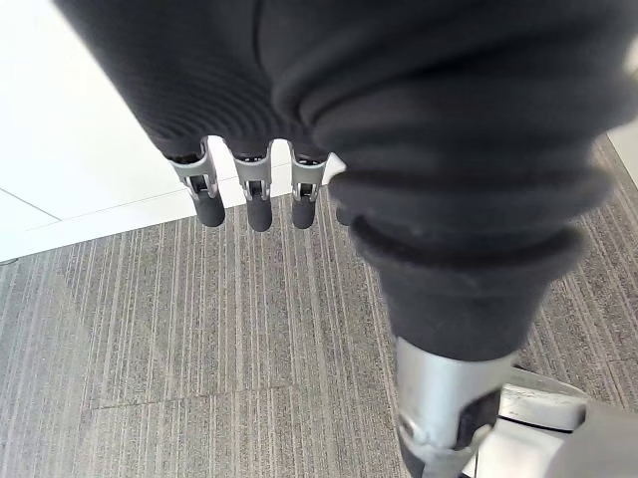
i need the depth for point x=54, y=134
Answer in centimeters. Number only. 47.1
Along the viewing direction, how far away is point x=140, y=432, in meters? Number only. 0.582
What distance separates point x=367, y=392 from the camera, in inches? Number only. 20.5
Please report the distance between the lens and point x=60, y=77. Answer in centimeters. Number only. 38.3
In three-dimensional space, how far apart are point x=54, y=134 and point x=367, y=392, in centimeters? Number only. 65.6
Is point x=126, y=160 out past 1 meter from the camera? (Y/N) N
